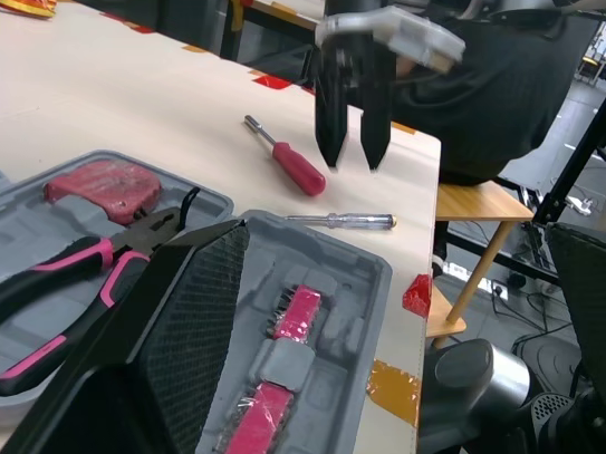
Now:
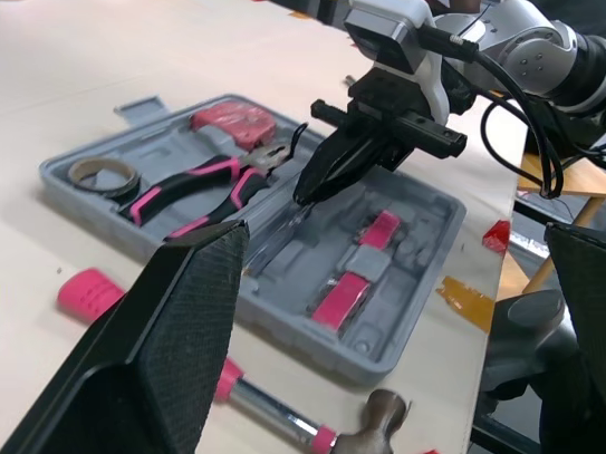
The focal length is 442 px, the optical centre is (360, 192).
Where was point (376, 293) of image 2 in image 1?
[301, 401]
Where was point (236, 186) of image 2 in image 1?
[108, 279]
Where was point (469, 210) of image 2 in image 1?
[394, 268]
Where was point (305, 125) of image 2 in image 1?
[199, 187]
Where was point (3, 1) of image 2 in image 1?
out of view
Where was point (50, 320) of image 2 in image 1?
out of view
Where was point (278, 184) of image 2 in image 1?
hidden
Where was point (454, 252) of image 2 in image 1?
[385, 323]
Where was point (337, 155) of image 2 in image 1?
hidden
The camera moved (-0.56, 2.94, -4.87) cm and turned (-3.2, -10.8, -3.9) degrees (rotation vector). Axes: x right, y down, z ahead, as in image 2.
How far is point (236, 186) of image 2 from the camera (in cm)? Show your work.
In image 1: (108, 279)
Lens distortion: small
Corrected for the turn = (108, 279) rotated by (3.2, 10.8, 3.9) degrees = (206, 234)
Disparity in y = 234 - 186 = 48 px
Pixels from centre = 234 - 192 = 42 px
Depth = (focal length × move down - pixels from centre × move ahead) / disparity = (442 × 2.94 - 42 × (-4.87)) / 48 = (1299.48 - (-204.54)) / 48 = 1504.02 / 48 = 31.3 cm
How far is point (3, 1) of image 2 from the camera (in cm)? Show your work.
In image 1: out of view, so can't triangulate
Estimated depth ≈ 49.5 cm
